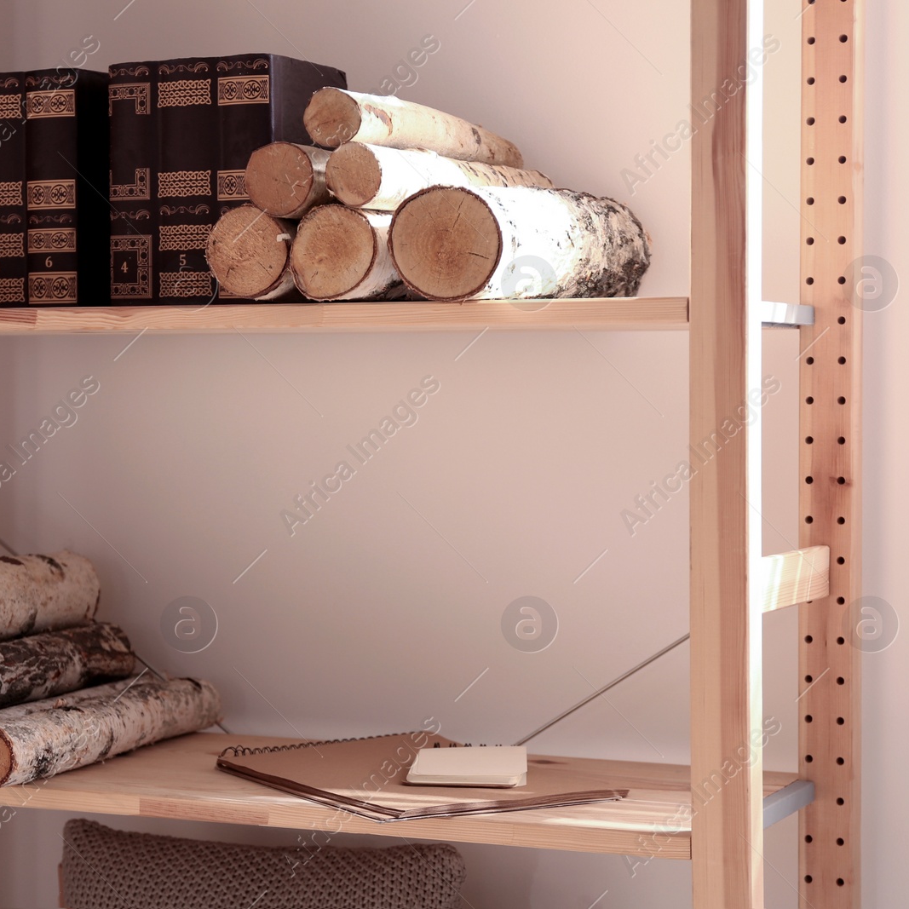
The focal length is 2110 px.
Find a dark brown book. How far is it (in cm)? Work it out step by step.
Position in the image: (186, 180)
Endpoints: (182, 302), (188, 57)
Apparent size = sqrt((188 - 182)^2 + (302 - 57)^2) = 245 px
Actual size ≈ 22.2 cm
Depth = focal length * actual size / apparent size = 2110 * 22.2 / 245 = 191.2 cm
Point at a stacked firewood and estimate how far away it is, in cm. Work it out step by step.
Position in the image: (417, 215)
Endpoints: (229, 211), (646, 236)
Apparent size = sqrt((646 - 229)^2 + (236 - 211)^2) = 418 px
Actual size ≈ 34.9 cm
Depth = focal length * actual size / apparent size = 2110 * 34.9 / 418 = 176.2 cm
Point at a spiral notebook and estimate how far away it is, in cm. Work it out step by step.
Position in the image: (386, 777)
Endpoints: (218, 765), (627, 793)
Apparent size = sqrt((627 - 218)^2 + (793 - 765)^2) = 410 px
Actual size ≈ 37.0 cm
Depth = focal length * actual size / apparent size = 2110 * 37.0 / 410 = 190.4 cm
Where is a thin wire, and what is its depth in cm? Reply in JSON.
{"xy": [139, 656], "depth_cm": 225.3}
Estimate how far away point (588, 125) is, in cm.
204.6
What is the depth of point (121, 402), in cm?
225.9
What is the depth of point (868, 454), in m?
1.949
